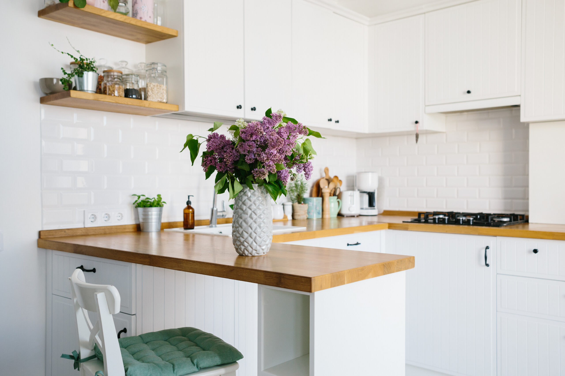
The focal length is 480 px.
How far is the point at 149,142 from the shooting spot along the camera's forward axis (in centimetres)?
276

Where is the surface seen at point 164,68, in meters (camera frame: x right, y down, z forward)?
(-0.63, -0.64, 2.55)

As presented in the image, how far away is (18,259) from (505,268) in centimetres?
255

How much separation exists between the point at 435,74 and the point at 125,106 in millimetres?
2155

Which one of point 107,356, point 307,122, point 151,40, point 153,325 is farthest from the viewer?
point 307,122

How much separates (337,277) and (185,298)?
2.79ft

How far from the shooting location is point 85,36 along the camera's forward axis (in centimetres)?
250

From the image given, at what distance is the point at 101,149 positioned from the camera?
8.34 ft

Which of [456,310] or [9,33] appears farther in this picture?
[456,310]

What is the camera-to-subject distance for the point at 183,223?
2881mm

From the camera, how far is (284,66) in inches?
120

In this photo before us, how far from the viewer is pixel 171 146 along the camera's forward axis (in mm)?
2859

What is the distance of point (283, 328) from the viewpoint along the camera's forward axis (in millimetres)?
1516

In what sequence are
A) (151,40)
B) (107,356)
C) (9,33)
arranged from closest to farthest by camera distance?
1. (107,356)
2. (9,33)
3. (151,40)

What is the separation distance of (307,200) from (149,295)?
6.05 ft

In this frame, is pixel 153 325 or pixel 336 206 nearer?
pixel 153 325

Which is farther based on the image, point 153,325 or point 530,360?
point 530,360

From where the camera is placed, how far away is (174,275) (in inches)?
75.2

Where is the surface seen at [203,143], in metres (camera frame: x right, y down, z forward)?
(-0.49, -0.27, 2.95)

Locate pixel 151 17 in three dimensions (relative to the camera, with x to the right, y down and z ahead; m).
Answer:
(-0.68, -0.89, 2.50)

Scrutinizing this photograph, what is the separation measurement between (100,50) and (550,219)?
9.43ft

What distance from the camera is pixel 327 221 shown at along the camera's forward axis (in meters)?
3.39

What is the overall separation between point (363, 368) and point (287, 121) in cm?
83
